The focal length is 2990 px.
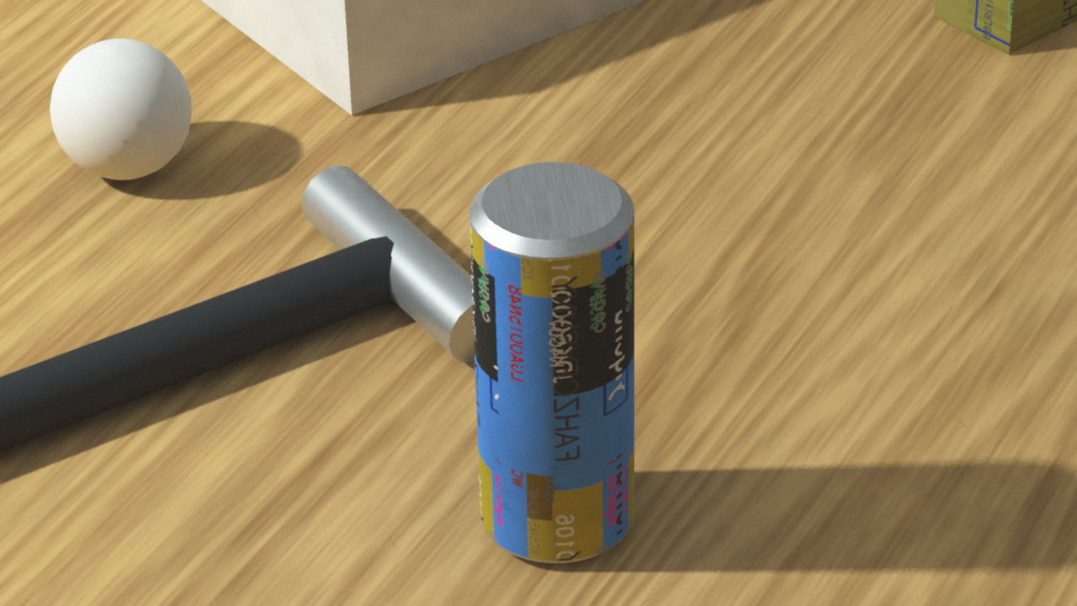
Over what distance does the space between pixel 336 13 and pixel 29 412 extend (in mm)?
251

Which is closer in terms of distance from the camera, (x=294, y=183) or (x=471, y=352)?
(x=471, y=352)

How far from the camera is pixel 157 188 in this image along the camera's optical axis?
1.213 m

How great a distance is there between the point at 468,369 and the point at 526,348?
0.149 metres

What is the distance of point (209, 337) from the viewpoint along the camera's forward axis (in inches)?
43.10

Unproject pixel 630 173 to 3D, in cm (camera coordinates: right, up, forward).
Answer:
(3.7, 5.2, 121.5)

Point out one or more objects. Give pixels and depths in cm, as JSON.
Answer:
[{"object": "ball", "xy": [120, 108], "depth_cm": 118.0}, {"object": "hammer", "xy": [257, 314], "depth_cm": 110.4}]

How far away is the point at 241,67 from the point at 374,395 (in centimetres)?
24.3

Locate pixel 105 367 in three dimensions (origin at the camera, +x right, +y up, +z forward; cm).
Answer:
(-15.6, -2.3, 107.7)

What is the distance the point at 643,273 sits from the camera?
115.8 cm

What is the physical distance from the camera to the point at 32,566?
1023 millimetres

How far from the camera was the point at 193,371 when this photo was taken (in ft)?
3.599

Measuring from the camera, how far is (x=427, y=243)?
3.715 feet

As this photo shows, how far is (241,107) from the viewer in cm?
126.2

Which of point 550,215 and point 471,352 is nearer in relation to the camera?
point 550,215

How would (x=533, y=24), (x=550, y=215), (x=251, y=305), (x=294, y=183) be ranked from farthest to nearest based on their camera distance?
(x=533, y=24) → (x=294, y=183) → (x=251, y=305) → (x=550, y=215)

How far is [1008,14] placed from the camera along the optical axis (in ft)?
4.181

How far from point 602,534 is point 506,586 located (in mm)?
37
